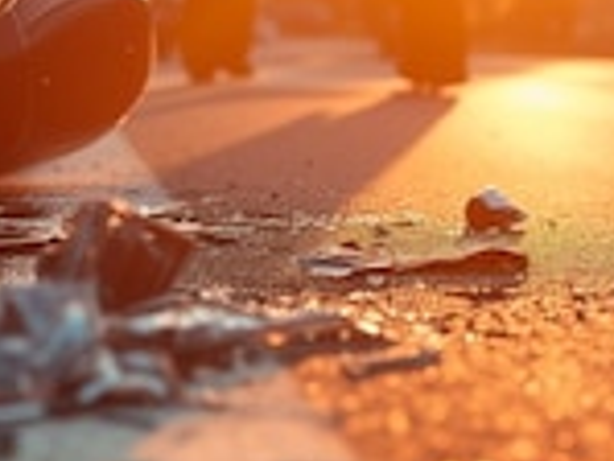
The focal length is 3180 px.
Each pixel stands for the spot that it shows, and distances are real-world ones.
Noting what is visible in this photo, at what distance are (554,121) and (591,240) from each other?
6347 millimetres

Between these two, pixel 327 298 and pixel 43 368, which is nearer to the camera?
pixel 43 368

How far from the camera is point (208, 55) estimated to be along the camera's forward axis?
16.7m

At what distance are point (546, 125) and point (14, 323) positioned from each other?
28.5 ft

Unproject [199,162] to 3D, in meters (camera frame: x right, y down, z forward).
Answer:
(-0.32, -0.20, 9.58)

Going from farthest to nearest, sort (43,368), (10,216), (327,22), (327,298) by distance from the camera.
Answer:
1. (327,22)
2. (10,216)
3. (327,298)
4. (43,368)

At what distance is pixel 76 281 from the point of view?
4.52 metres

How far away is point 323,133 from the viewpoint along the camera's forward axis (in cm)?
1129

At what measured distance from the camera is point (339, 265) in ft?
19.3

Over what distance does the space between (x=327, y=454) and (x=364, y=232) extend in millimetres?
3345

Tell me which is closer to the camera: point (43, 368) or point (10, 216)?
point (43, 368)

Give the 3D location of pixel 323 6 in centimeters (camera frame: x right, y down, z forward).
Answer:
(26, -355, 5059)

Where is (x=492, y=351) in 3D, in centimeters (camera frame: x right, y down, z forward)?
(26, 17, 452)

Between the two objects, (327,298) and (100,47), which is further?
(100,47)

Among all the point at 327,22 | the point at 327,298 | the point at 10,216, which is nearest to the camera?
the point at 327,298

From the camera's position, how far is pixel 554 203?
7.92 meters

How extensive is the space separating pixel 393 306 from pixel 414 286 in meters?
0.38

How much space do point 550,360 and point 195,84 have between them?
12.3 meters

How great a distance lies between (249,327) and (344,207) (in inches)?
122

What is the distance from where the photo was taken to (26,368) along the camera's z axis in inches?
153

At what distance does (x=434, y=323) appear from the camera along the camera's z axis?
4914mm

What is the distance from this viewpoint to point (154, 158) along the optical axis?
9.83 meters

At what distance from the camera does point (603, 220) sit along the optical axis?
735 centimetres
